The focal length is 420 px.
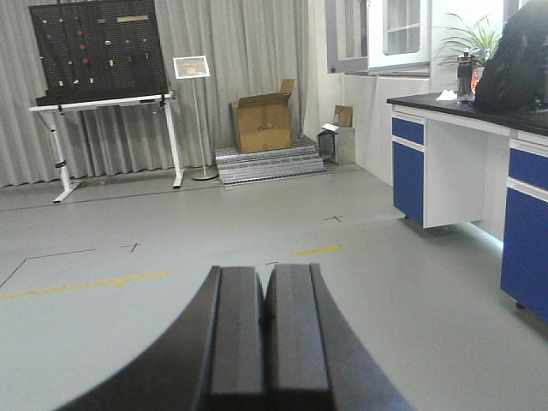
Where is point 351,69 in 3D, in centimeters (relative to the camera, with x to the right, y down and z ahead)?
(67.9, -91.8, 333.4)

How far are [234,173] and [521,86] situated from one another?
253.2 cm

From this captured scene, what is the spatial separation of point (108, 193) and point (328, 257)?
2417 mm

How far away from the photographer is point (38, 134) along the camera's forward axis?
427.7cm

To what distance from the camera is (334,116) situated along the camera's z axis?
427.0 cm

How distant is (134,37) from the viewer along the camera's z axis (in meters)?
3.51

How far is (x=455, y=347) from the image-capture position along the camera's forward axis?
1.50 meters

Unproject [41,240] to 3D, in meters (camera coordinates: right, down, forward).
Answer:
(-1.503, 0.362, 2.864)

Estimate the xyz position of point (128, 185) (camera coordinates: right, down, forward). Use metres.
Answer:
(-1.312, -0.011, 4.085)

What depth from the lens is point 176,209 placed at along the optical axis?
325.6cm

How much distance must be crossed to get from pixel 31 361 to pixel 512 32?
7.118 ft

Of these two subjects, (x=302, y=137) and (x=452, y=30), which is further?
(x=302, y=137)

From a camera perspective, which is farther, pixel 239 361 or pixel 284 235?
pixel 284 235

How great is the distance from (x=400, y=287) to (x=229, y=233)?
45.38 inches

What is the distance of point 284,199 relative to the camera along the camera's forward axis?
128.59 inches

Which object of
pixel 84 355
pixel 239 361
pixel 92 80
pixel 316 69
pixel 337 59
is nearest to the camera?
pixel 239 361

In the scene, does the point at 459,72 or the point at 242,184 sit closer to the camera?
the point at 459,72

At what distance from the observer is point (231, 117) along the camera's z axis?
450.2 cm

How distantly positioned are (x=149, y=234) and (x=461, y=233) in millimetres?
1912

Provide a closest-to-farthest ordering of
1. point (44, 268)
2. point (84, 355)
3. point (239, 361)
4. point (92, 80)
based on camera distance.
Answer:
point (239, 361)
point (84, 355)
point (44, 268)
point (92, 80)

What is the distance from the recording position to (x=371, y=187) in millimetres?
3372

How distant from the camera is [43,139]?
4.30 m

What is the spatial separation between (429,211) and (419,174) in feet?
0.69
